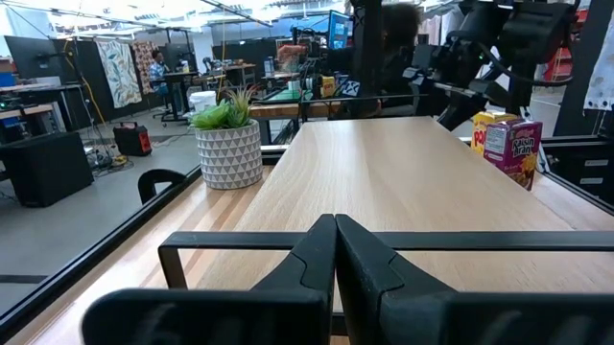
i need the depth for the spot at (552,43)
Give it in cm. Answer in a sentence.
Looking through the camera, the spot at (552,43) is about 41.4 cm away.
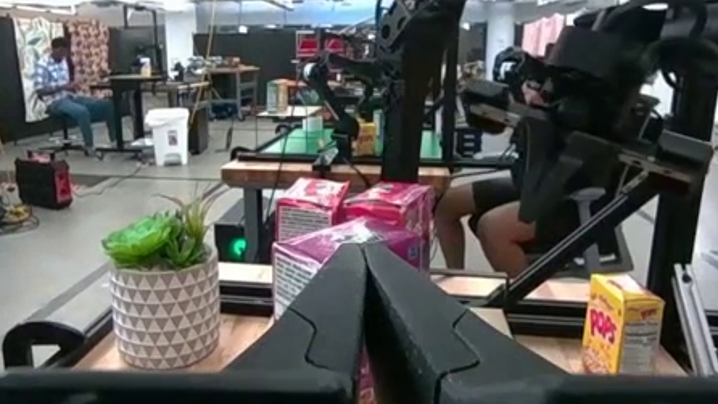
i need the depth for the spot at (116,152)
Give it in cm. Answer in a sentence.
Looking through the camera, the spot at (116,152) is about 619.0 cm away.
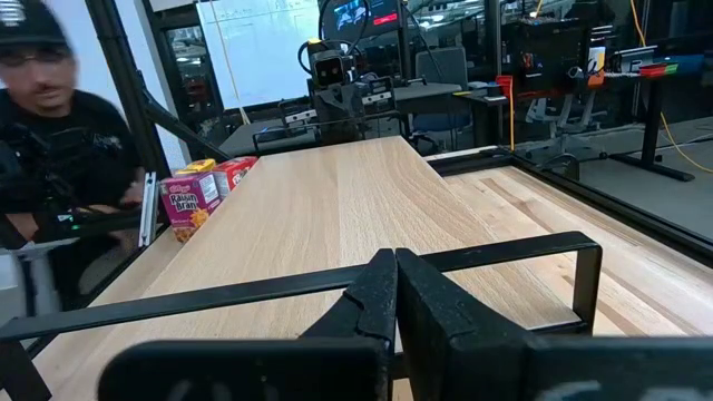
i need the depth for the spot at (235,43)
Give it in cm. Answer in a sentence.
Looking through the camera, the spot at (235,43) is about 308.3 cm away.
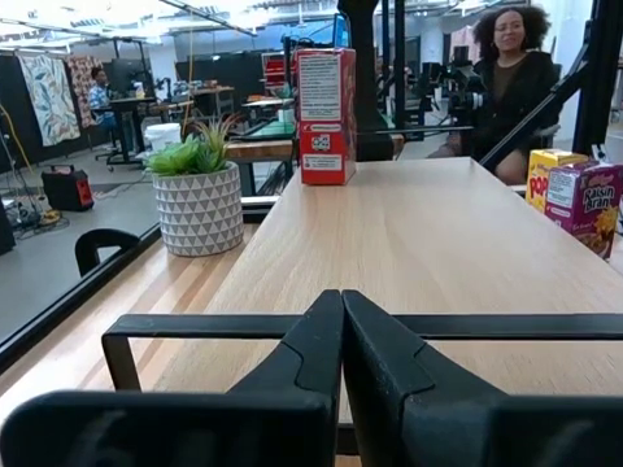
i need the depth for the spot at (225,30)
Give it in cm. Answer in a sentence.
Looking through the camera, the spot at (225,30) is about 470.1 cm away.
